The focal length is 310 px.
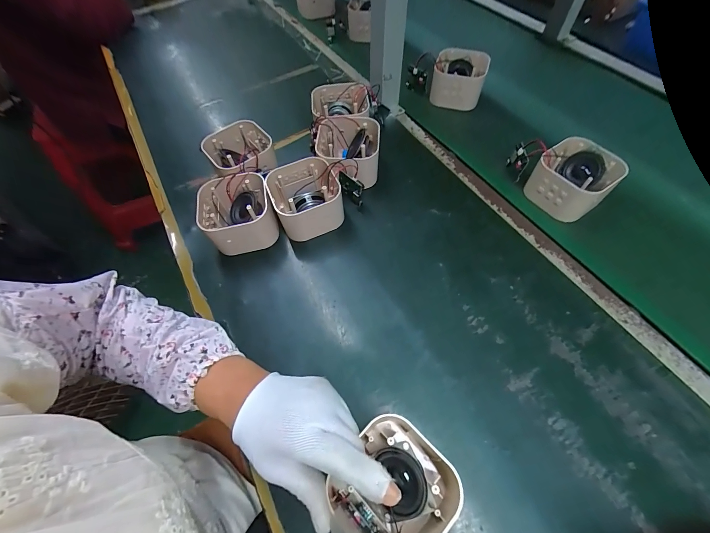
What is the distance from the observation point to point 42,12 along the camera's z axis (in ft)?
2.220

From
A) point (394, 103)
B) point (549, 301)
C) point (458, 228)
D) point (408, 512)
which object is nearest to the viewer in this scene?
point (408, 512)

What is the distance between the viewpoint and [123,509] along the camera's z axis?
179 mm

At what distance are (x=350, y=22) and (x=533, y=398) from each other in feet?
2.674

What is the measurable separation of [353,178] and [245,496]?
0.408 metres

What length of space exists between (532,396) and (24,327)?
449mm

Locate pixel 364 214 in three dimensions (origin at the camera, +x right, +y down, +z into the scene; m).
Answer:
(0.014, -0.074, 0.444)

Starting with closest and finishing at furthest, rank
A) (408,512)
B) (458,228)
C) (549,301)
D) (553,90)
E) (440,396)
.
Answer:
(408,512), (440,396), (549,301), (458,228), (553,90)

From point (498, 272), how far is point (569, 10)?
0.616 meters

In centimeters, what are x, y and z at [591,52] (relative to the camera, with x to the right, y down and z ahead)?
(49.1, -44.5, 64.2)

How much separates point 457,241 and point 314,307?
20.3cm

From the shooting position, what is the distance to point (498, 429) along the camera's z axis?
304 millimetres

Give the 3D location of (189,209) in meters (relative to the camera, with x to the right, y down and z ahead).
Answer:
(-0.254, -0.087, 0.475)

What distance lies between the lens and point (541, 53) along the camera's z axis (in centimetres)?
66.9

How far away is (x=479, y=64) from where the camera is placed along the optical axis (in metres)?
0.529

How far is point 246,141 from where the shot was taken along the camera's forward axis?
1.626 ft

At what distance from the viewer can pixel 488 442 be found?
30.0cm

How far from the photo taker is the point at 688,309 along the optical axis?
0.376 meters

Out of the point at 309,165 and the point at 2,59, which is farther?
the point at 2,59

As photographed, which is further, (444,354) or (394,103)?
(394,103)

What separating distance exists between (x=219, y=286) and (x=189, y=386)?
0.143 m

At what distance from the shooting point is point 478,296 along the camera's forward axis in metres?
0.370
